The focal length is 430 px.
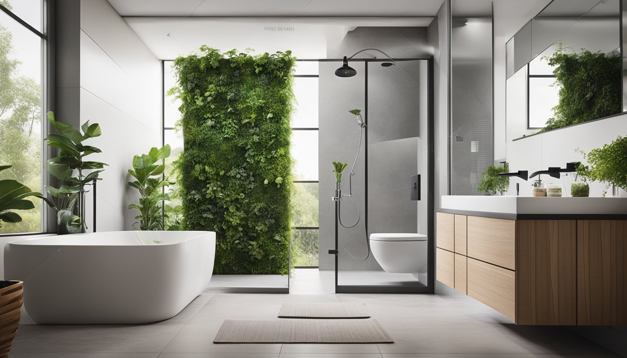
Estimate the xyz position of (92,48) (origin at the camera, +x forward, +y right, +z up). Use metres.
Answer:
(4.02, -2.07, 1.22)

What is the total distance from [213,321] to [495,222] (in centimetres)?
209

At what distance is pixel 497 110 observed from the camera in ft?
11.4

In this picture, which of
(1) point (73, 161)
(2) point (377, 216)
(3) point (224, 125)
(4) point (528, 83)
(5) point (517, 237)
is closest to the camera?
(5) point (517, 237)

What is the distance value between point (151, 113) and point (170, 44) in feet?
3.09

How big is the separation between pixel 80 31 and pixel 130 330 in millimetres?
2674

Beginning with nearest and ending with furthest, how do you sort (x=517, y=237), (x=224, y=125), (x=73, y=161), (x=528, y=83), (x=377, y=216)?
(x=517, y=237) < (x=528, y=83) < (x=73, y=161) < (x=377, y=216) < (x=224, y=125)

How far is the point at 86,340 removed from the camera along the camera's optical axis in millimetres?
2691

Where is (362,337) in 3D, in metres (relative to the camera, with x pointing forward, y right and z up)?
(2.76, 0.32, -1.02)

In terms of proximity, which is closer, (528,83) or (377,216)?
(528,83)

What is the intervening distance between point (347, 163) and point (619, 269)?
8.63 feet

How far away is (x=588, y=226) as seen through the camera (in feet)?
7.42

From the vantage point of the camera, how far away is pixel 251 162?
511 centimetres

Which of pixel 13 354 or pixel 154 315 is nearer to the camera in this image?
pixel 13 354

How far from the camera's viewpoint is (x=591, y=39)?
8.05 feet

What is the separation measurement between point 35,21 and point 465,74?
378 centimetres

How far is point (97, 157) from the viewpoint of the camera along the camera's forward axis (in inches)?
162

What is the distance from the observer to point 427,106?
14.2 ft

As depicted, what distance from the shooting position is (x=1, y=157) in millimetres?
3248

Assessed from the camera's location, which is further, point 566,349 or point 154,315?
point 154,315

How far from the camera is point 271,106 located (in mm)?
5125

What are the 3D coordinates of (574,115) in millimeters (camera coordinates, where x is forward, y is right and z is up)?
(2590, 1580, 382)

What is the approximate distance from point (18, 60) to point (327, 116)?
2.96 meters
